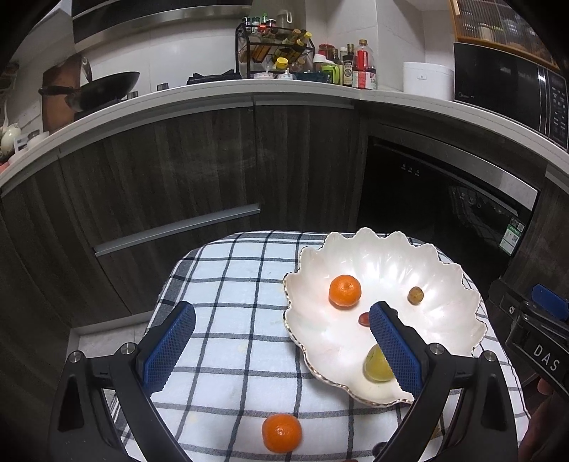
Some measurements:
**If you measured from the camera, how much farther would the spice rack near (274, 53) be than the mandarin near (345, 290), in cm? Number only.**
47.0

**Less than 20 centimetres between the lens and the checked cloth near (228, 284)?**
no

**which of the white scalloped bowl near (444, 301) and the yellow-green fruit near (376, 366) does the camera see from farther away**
white scalloped bowl

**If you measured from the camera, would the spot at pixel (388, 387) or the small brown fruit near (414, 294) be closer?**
spot at pixel (388, 387)

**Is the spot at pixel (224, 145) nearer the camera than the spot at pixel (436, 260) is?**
no

